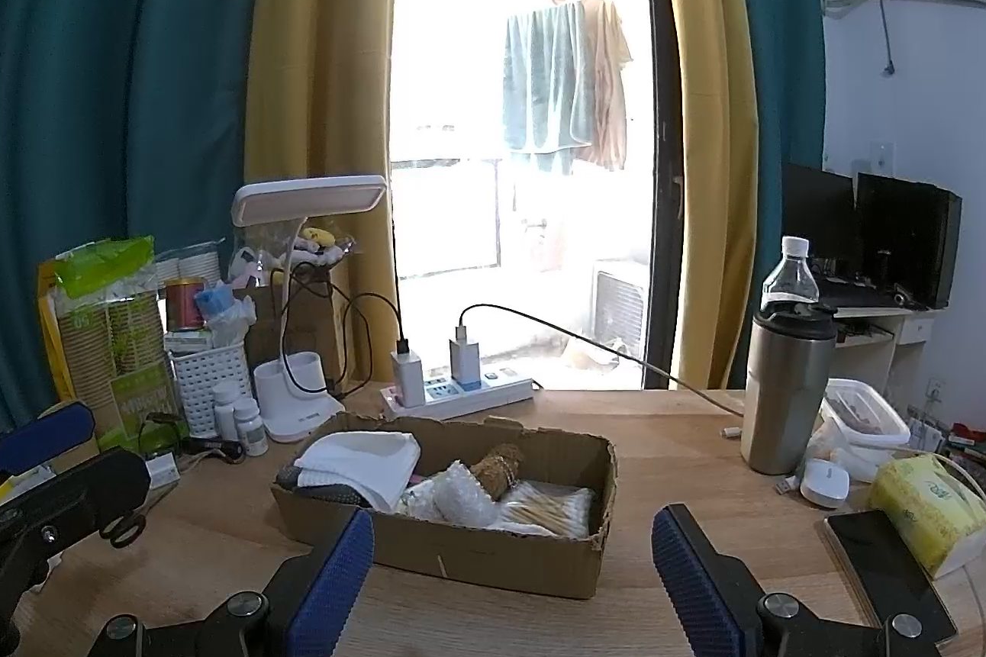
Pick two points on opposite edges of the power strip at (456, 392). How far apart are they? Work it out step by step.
Actual span ≈ 19.0 cm
Edges: (384, 407), (530, 378)
Span in the image = √((530 - 384)² + (407 - 378)²) = 149 px
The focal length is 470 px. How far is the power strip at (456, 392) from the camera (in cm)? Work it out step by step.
Distance from the camera = focal length · actual span / span in the image = 470 · 19.0 / 149 = 59.9 cm
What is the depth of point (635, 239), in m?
1.760
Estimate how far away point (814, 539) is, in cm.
33.5
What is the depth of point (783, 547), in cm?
33.4
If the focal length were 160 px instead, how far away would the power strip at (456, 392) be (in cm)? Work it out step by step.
Distance from the camera = focal length · actual span / span in the image = 160 · 19.0 / 149 = 20.4 cm
